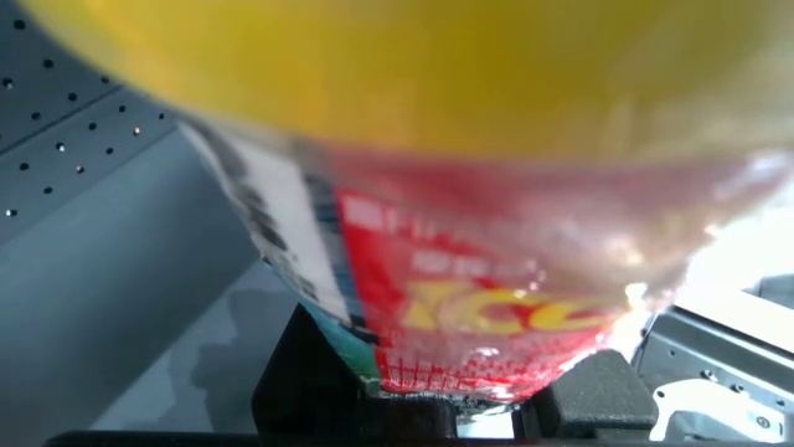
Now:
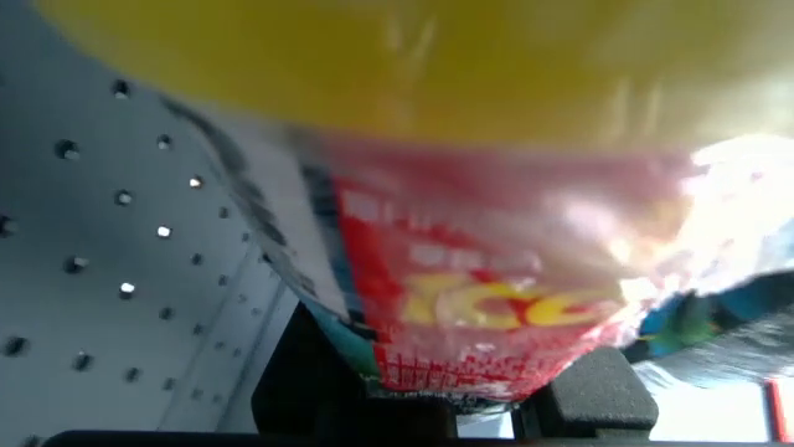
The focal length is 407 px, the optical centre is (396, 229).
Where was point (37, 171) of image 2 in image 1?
out of view
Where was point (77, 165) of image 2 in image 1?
out of view
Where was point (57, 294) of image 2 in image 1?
out of view
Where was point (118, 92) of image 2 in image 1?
out of view
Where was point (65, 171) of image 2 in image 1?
out of view
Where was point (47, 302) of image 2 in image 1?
out of view
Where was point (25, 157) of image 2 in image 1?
out of view
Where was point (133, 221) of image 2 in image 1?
out of view
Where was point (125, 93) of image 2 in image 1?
out of view
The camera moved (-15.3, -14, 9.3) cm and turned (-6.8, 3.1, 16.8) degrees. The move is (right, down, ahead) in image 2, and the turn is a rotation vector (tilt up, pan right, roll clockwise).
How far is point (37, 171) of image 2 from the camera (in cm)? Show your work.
In image 1: out of view, so can't triangulate
Estimated depth ≈ 10.6 cm
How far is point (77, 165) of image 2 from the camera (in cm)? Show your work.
In image 1: out of view, so can't triangulate
Estimated depth ≈ 11.5 cm
